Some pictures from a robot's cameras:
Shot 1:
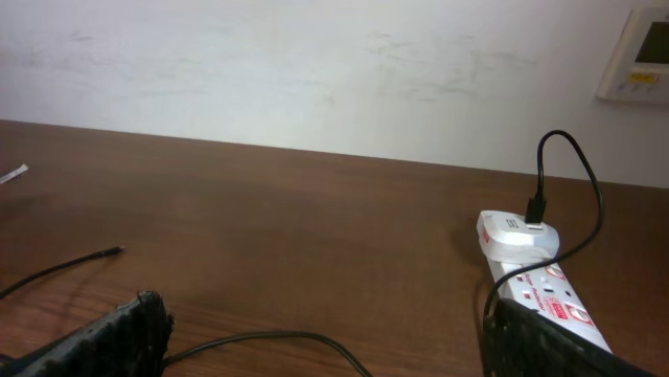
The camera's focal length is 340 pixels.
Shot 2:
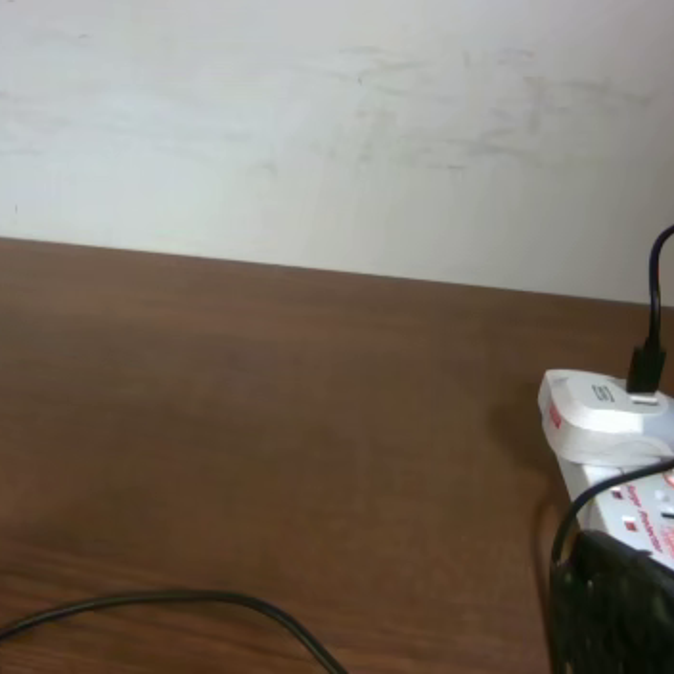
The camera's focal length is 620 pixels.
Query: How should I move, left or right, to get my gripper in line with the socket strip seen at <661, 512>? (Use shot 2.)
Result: Right.
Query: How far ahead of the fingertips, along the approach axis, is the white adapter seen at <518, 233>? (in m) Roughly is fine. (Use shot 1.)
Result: 0.22m.
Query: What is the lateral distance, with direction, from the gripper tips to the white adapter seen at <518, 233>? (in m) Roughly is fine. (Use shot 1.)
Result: Right 0.18m.
